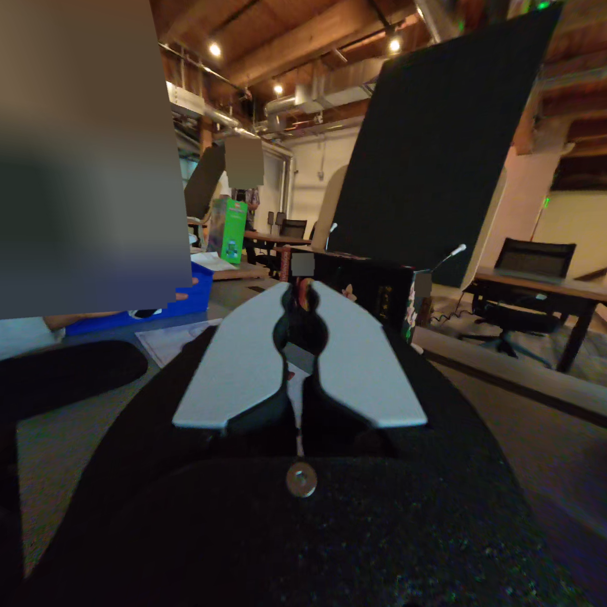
What is the depth value of the spot at [487, 137]? A rough figure will do. 40 centimetres
Can you tell me whether the spot at [380, 158] or the spot at [535, 492] is closer to the camera? the spot at [535, 492]
The spot at [149, 411] and the spot at [532, 269]: which of them is farther from the lens? the spot at [532, 269]
What is the depth value of the spot at [384, 150]? A rough figure will do. 51 centimetres
Looking at this photo, what's the depth of the spot at [189, 100]? A rough figure will do. 417 centimetres
I'd like to know the distance between the spot at [189, 100] and the spot at [535, 492]. A rough figure will do. 567 centimetres
